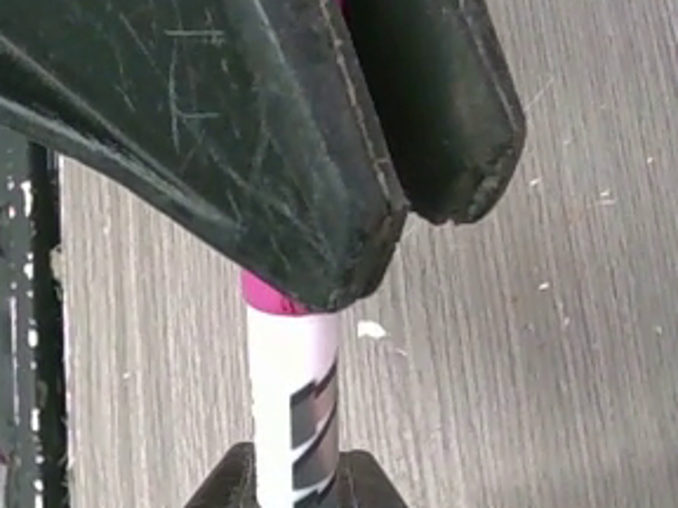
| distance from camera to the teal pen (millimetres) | no teal pen in view |
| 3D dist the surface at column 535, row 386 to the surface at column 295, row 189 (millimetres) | 219 |
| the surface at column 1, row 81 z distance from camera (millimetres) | 97 |
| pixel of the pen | column 290, row 417 |
